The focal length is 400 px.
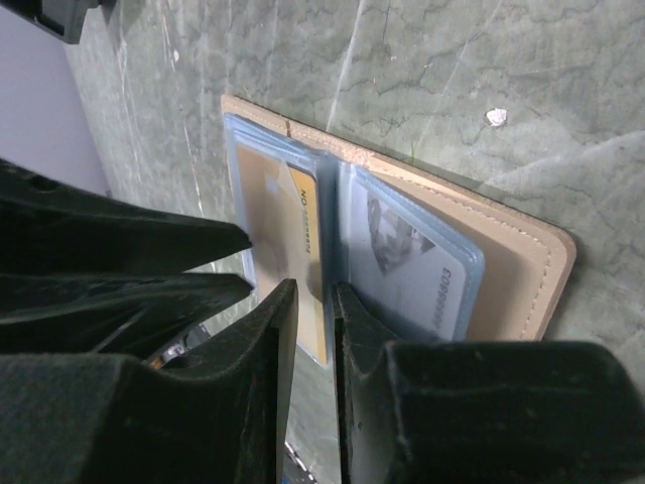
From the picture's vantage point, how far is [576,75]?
6.9 cm

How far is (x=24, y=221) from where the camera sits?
0.461 ft

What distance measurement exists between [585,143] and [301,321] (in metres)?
0.12

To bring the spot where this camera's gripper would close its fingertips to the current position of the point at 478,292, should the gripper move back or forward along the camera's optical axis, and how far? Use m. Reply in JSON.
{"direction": "back", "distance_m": 0.052}

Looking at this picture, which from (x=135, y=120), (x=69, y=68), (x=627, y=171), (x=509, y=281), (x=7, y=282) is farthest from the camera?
(x=69, y=68)

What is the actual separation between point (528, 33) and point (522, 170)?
26 millimetres

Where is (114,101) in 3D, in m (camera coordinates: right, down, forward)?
(-0.225, -0.143, 0.409)

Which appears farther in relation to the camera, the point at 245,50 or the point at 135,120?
the point at 135,120

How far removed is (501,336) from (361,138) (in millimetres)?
67

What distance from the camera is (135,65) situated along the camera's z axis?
0.978 ft

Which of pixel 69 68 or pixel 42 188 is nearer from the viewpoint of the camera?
pixel 42 188

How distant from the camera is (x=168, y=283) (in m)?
0.15

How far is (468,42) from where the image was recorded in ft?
0.27

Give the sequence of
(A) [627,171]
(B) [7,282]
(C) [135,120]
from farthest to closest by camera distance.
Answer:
(C) [135,120] → (B) [7,282] → (A) [627,171]

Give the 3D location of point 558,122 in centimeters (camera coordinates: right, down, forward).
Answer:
(4.3, -2.2, 7.4)

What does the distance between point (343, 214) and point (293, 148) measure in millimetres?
28

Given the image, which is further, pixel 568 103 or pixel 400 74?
pixel 400 74

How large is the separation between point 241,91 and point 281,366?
126mm

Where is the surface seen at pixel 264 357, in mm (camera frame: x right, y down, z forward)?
(-13, 24, 79)

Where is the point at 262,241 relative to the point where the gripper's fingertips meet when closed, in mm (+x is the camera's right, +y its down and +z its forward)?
(-27, -16, 27)

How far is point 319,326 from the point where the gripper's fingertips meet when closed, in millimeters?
19

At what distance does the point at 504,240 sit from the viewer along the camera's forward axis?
0.09 m

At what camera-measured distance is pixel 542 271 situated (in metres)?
0.08

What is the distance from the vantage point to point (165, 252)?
164 mm

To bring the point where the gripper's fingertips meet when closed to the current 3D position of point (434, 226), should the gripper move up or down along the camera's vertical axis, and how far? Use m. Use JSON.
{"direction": "up", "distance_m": 0.020}

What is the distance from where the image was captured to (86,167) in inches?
26.65

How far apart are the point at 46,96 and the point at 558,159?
2.437 ft
